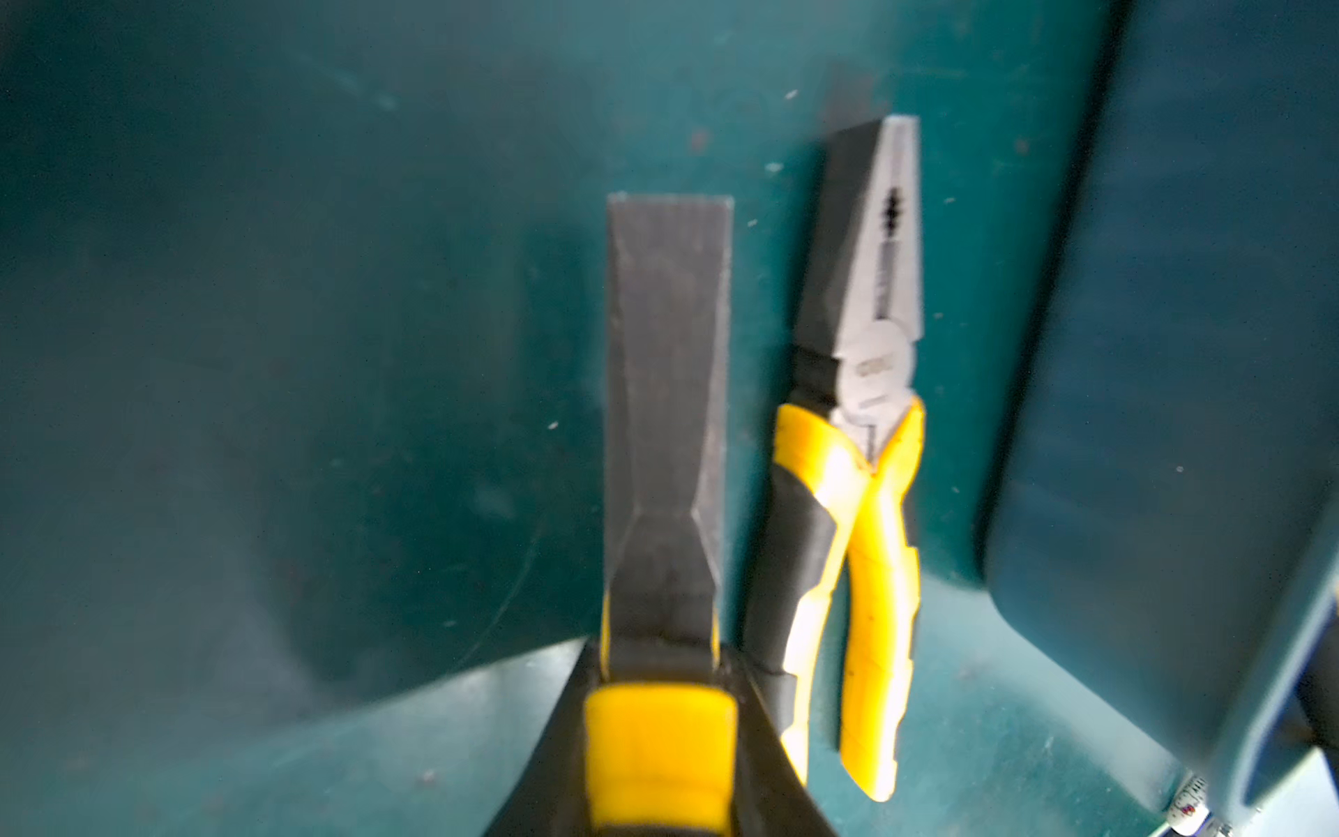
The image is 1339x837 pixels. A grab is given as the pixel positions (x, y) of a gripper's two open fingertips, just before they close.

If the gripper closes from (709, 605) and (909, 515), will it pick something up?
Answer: Yes

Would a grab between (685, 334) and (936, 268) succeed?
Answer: No

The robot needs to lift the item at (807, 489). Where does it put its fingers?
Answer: [[709, 598], [910, 512]]

